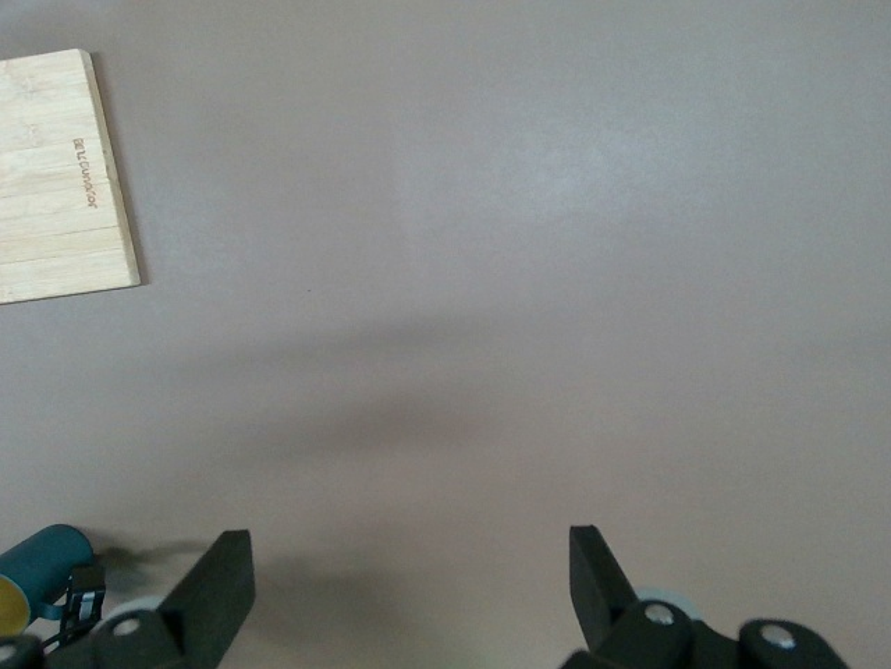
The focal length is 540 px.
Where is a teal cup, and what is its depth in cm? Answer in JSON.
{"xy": [35, 567], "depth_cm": 57.2}
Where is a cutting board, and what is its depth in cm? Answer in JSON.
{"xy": [66, 244], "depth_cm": 56.6}
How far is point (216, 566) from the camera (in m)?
0.127
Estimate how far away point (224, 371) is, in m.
0.597
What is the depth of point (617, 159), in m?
0.526
